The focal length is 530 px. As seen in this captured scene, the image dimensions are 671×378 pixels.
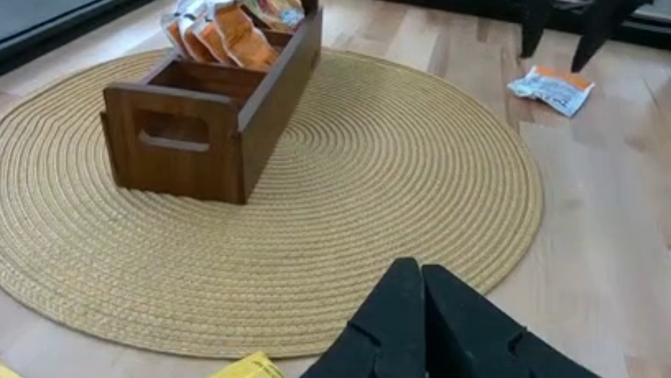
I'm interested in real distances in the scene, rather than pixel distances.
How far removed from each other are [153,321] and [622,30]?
0.62m

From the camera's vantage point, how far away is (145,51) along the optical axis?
1.579 ft

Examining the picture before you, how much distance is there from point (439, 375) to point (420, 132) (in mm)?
335

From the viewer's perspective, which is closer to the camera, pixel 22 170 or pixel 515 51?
pixel 22 170

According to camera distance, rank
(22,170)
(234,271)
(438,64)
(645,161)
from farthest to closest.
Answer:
(438,64) > (645,161) > (22,170) > (234,271)

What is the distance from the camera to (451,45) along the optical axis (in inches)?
22.02

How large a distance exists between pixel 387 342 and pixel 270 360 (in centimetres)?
17.7

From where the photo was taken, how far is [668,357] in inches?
9.83

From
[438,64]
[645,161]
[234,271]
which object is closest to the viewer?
[234,271]

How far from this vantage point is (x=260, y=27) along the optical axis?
0.43 meters

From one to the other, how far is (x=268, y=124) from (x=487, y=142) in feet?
0.56

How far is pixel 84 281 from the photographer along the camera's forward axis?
0.878ft

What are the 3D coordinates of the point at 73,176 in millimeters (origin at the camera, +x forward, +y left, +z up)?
(333, 157, 7)

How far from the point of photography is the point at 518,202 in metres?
0.34

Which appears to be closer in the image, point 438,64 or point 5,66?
point 5,66

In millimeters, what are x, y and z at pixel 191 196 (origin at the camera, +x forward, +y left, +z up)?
(322, 84, -4)

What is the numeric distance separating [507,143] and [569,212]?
0.274 ft

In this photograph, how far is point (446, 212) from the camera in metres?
0.33

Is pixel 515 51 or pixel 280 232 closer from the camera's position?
pixel 280 232

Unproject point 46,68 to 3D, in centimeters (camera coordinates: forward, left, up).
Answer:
(44.7, 23.1, 9.7)

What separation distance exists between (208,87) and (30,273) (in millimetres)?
170

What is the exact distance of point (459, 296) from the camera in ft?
0.28

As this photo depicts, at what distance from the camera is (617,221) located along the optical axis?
334 mm
